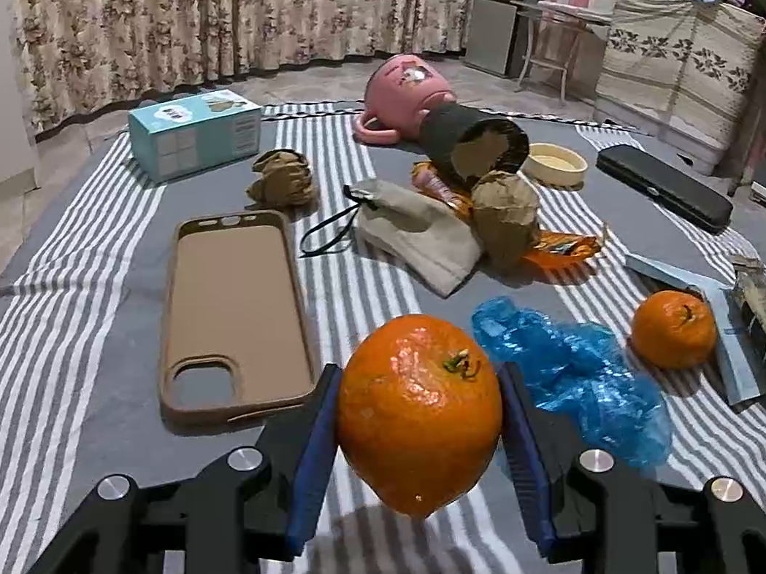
<question>If the gripper ignored the item closer to the image's top edge, which of the black cup or the orange wrapper would it pick?</question>
<answer>the orange wrapper</answer>
<question>If the camera photo were rotated 180 degrees, which side of the orange wrapper would the grey pouch appear on: left or right?</question>
<answer>right</answer>
<question>If the photo is rotated 180 degrees, on which side of the pink toy does the orange wrapper appear, right or left?</question>
<answer>left</answer>
<question>In a horizontally flipped, selfie-style version of this photo, is the crumpled blue plastic bag at [573, 378] on the left or right?</question>
<answer>left</answer>
